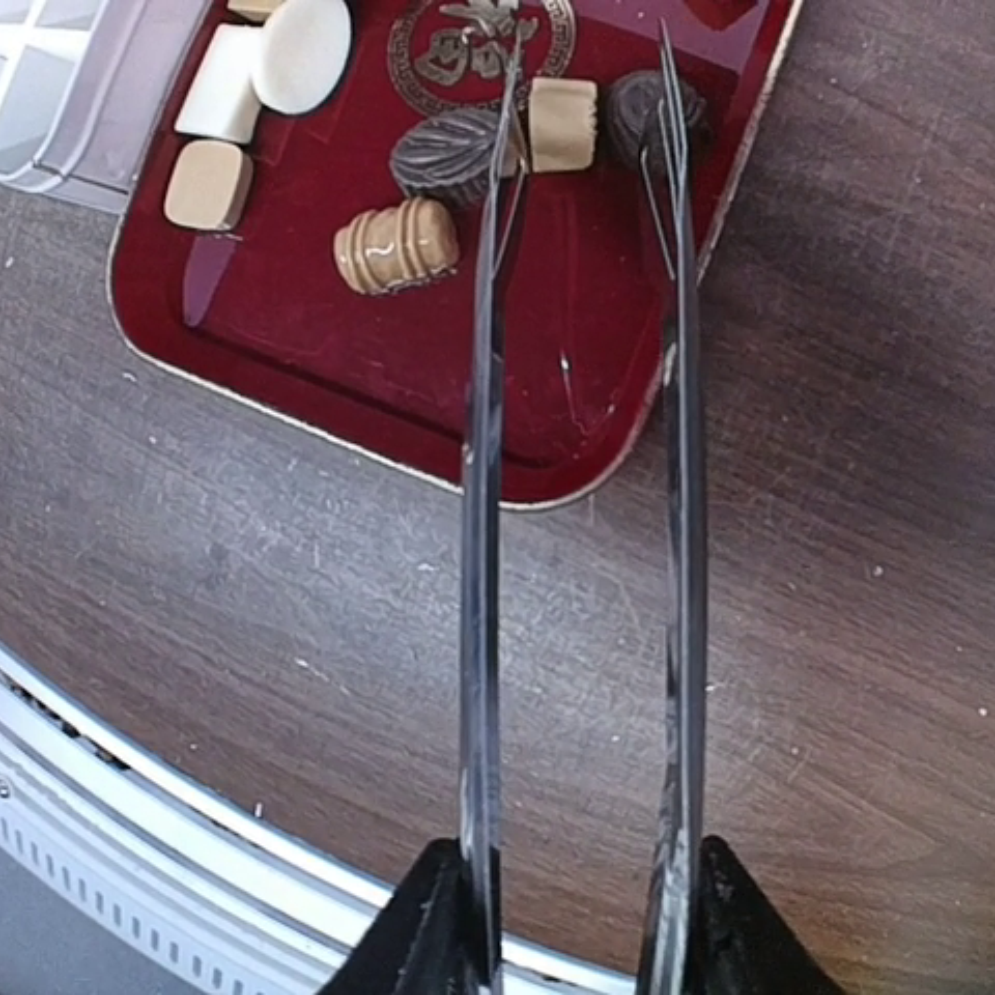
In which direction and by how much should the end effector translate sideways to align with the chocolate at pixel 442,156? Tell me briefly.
For the chocolate at pixel 442,156: 33 mm to the left.

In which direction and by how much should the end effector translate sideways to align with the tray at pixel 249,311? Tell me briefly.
For the tray at pixel 249,311: 96 mm to the left.

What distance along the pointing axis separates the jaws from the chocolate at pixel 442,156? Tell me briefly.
122 mm more.

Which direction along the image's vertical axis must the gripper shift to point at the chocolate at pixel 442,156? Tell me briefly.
Looks like up.

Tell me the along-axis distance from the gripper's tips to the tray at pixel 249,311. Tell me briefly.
The tray at pixel 249,311 is 134 mm ahead.

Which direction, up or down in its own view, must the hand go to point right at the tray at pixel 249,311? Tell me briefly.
I'd say up.

